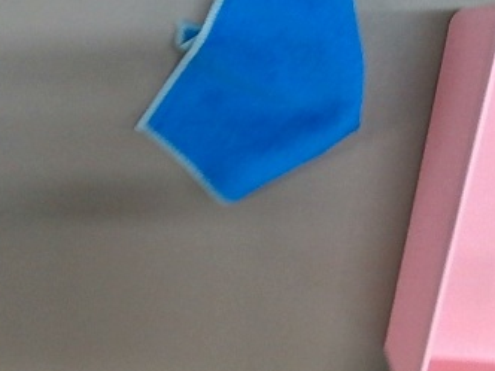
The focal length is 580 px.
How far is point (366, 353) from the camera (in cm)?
52.7
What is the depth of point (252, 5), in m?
0.411
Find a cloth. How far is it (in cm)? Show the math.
Pixel: (273, 91)
Edge pixels: (211, 8), (351, 132)
Apparent size = sqrt((351 - 211)^2 + (132 - 8)^2) = 187 px
True size ≈ 13.8 cm
Depth = focal length * true size / apparent size = 580 * 13.8 / 187 = 42.8 cm
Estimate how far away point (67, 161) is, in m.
0.471
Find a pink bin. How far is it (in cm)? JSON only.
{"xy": [431, 294], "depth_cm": 41.1}
